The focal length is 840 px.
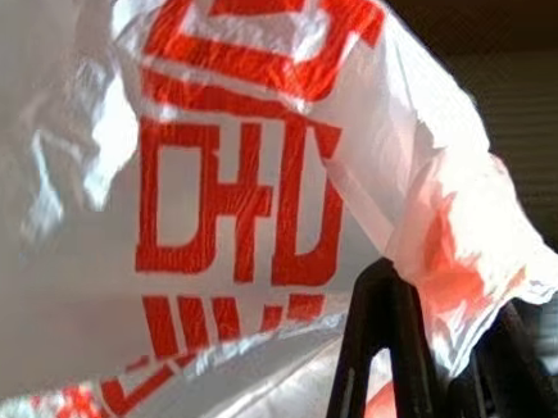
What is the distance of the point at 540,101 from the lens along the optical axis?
2.220 feet

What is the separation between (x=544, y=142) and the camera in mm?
654

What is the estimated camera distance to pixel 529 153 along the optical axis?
654 millimetres

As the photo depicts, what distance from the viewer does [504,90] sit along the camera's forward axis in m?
0.696
